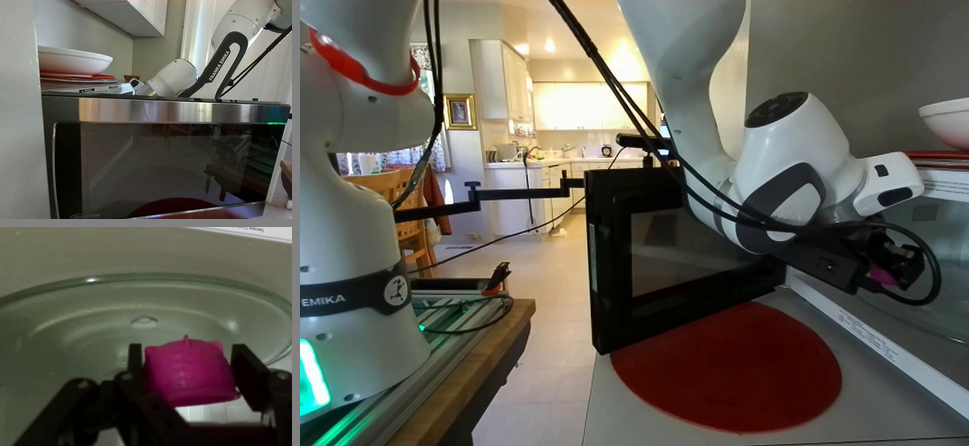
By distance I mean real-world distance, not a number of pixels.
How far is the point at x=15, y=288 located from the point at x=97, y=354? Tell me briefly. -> Just about 12.8cm.
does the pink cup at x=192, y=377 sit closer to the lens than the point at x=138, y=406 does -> No.
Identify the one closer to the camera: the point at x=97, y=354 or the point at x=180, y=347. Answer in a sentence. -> The closer one is the point at x=180, y=347.
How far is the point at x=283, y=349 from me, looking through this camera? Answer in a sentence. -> The camera is 33.7cm from the point at x=283, y=349.
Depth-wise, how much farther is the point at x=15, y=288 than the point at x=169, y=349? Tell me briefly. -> Estimated 6.2cm.
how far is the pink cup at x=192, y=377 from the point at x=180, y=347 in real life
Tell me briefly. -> 1.9cm or so.
